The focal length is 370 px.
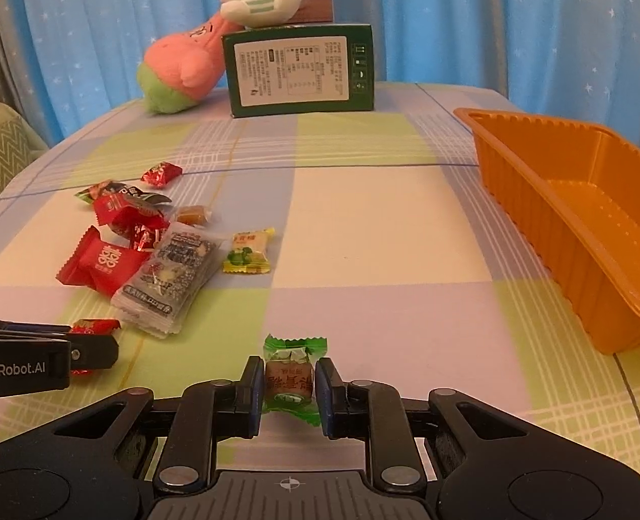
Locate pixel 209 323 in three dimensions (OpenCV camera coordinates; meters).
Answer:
(-0.065, 0.038, 0.216)

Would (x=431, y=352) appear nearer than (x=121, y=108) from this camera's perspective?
Yes

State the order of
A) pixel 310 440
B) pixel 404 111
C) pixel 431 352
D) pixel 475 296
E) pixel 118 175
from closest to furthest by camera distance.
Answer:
pixel 310 440 < pixel 431 352 < pixel 475 296 < pixel 118 175 < pixel 404 111

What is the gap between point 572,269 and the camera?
0.201 m

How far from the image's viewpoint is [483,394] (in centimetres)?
17.2

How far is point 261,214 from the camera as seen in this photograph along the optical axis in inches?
12.15

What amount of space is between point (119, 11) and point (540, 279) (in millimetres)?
1158

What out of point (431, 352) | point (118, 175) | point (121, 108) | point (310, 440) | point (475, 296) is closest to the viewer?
point (310, 440)

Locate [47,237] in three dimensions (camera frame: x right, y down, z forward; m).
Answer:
(-0.265, -0.025, 0.303)

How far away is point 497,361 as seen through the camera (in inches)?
7.37

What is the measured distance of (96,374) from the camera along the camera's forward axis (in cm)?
18.5

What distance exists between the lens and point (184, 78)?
1.630 feet

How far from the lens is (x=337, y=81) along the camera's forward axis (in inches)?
19.14

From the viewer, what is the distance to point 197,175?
1.228 ft

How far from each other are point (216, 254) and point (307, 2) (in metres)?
0.506

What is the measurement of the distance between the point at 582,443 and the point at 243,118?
1.724 feet

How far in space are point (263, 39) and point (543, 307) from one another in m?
0.456

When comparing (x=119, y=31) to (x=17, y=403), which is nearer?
(x=17, y=403)

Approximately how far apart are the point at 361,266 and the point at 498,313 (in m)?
0.096

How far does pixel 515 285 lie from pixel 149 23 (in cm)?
103.1

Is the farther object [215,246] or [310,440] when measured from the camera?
[215,246]

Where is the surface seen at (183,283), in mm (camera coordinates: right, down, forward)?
(-81, 14, 218)

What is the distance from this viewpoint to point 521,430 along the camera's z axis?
6.7cm
